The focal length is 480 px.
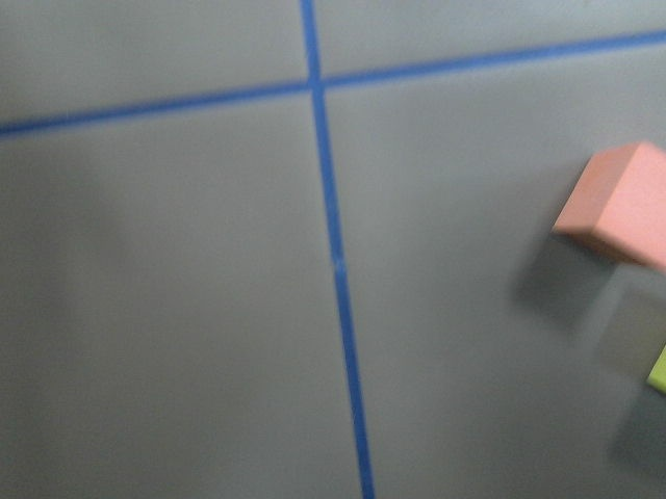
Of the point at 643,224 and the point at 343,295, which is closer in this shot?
the point at 643,224

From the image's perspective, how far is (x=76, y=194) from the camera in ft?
1.19

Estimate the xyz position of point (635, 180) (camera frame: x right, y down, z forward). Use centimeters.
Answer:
(19.0, -4.5, 30.5)

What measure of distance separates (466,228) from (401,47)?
14.1 centimetres

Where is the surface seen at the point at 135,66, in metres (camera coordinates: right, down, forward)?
(-0.146, -0.138, 0.357)

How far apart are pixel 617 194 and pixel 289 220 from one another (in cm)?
22.0

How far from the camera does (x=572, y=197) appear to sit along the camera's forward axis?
0.35m

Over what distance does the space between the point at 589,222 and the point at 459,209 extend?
0.09 metres

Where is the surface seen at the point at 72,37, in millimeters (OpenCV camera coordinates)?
(-193, -159, 356)

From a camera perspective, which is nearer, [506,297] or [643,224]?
[643,224]

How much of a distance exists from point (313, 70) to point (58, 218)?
22.1cm

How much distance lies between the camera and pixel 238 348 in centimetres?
36.8

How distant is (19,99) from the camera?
359 mm

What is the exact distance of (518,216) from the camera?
0.36m

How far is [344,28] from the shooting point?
0.35 m

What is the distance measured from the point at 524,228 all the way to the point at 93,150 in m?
0.33

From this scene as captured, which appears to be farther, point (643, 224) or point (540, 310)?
point (540, 310)

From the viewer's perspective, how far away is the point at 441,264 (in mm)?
363

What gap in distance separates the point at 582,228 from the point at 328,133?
0.614 feet

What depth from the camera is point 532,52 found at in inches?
13.91

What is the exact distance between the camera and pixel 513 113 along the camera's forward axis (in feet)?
1.17
